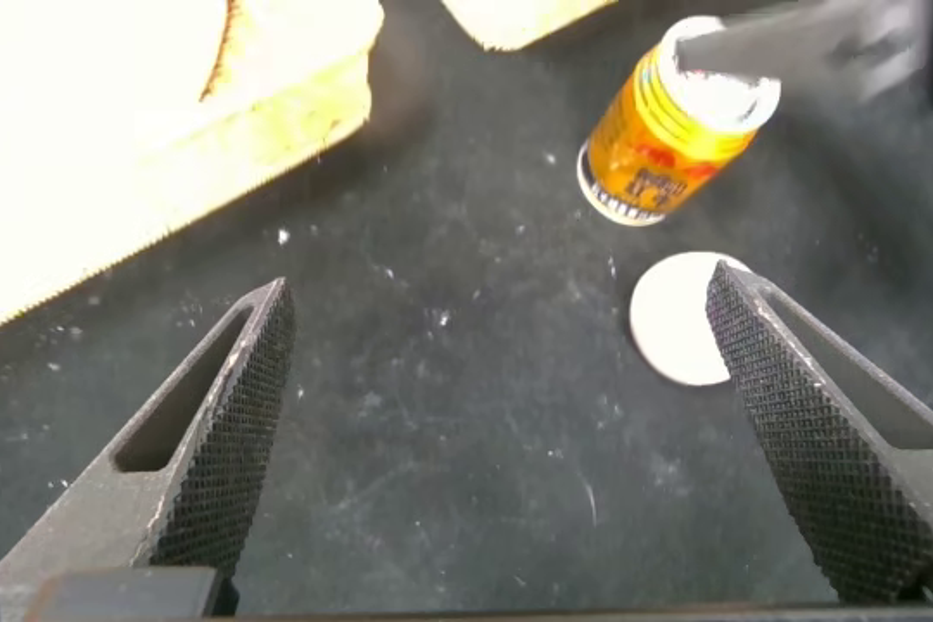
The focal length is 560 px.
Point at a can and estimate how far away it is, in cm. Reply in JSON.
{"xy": [683, 120], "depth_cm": 24.6}
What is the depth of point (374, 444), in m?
0.262
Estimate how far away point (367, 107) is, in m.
0.308
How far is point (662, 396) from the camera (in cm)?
29.5
